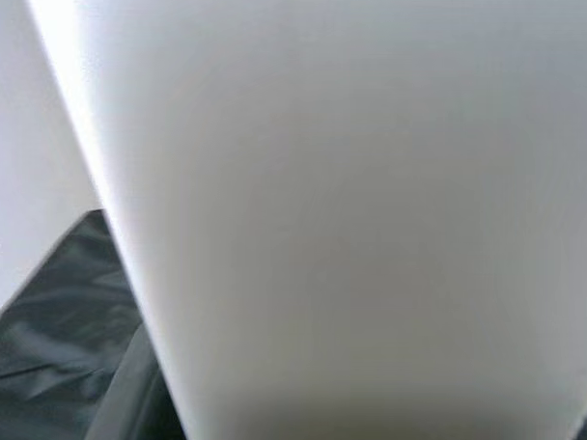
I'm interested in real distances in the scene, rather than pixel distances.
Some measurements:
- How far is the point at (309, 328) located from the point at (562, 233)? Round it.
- 0.03 meters
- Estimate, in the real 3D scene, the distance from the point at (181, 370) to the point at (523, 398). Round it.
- 0.05 meters
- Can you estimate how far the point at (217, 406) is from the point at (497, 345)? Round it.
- 0.04 meters
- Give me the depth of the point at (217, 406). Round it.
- 0.06 meters
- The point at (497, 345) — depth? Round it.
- 0.05 meters
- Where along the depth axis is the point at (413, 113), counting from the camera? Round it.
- 0.04 meters
